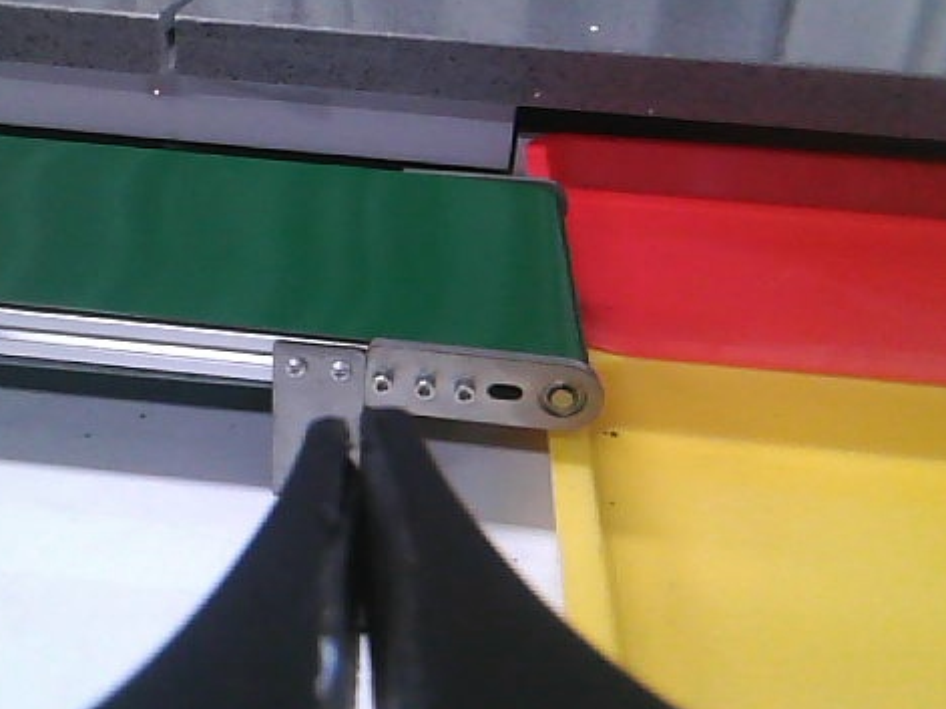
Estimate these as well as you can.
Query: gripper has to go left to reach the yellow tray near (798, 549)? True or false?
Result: False
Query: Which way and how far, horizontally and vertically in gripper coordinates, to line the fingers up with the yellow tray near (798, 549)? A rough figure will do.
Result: Right 15 cm; down 16 cm
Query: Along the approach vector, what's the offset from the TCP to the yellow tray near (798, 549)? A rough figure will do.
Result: 19 cm
